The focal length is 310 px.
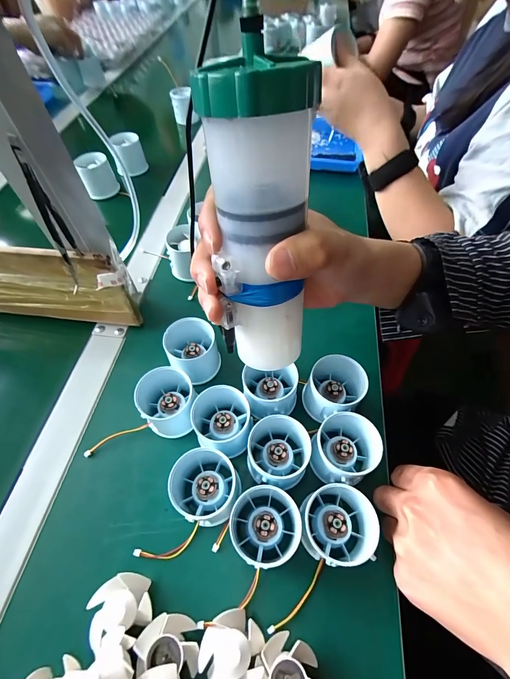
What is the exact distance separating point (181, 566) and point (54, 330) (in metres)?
0.332

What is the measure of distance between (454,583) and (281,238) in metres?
0.228

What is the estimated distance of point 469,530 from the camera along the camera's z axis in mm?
192

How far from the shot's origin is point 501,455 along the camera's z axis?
39.8 centimetres

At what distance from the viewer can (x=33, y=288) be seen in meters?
0.344

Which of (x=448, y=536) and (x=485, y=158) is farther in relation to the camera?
(x=485, y=158)

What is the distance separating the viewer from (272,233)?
170 mm

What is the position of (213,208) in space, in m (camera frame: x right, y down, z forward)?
(-0.024, -0.077, 0.184)

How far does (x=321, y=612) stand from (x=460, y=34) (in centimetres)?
164.8

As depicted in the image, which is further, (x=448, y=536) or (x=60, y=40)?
(x=60, y=40)

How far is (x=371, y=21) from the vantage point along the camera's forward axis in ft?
5.325

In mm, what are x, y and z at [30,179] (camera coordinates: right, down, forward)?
(-167, -119, 232)

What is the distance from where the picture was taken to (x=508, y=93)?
363mm

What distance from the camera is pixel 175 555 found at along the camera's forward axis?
25.5cm

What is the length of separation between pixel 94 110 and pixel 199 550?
1135 mm

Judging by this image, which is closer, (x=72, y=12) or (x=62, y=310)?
(x=62, y=310)

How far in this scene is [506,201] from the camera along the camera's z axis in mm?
364

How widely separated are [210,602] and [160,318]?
0.950 feet

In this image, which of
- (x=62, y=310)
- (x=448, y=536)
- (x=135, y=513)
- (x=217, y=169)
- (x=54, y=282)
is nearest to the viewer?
(x=217, y=169)

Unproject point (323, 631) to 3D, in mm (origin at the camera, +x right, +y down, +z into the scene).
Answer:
(51, 216, 231)

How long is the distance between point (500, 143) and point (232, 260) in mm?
389

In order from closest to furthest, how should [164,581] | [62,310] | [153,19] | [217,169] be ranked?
[217,169]
[164,581]
[62,310]
[153,19]

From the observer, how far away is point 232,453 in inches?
11.66
